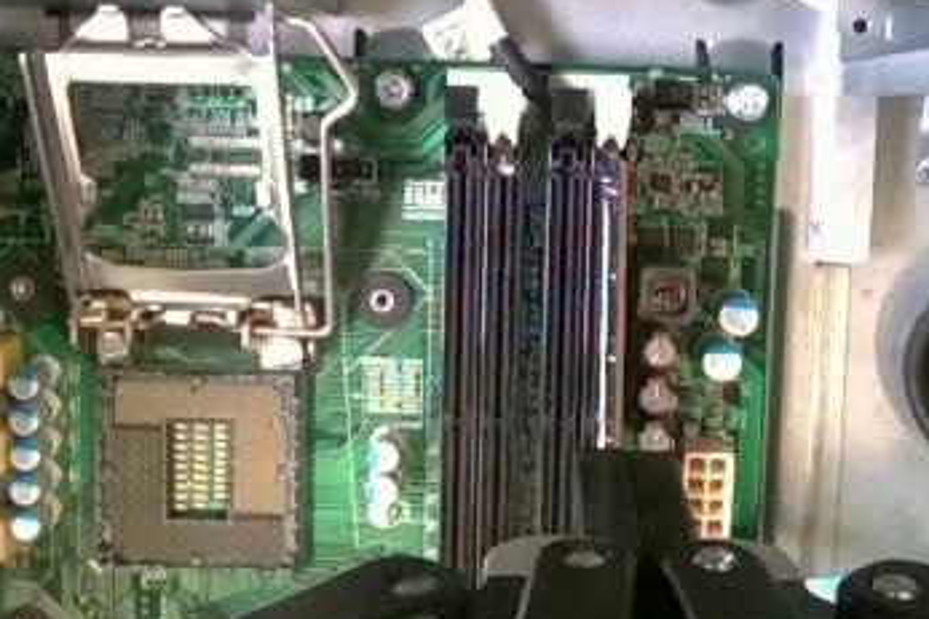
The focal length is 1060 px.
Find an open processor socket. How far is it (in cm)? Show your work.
Position in the image: (188, 464)
Edge pixels: (108, 471), (295, 471)
Span in the image = 295 − 108 = 187 px
Real span ≈ 3.9 cm
Depth = focal length × real span / span in the image = 1060 × 3.9 / 187 = 22.1 cm
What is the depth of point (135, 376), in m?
0.219
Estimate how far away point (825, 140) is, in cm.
22.4
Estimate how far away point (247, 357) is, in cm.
22.0
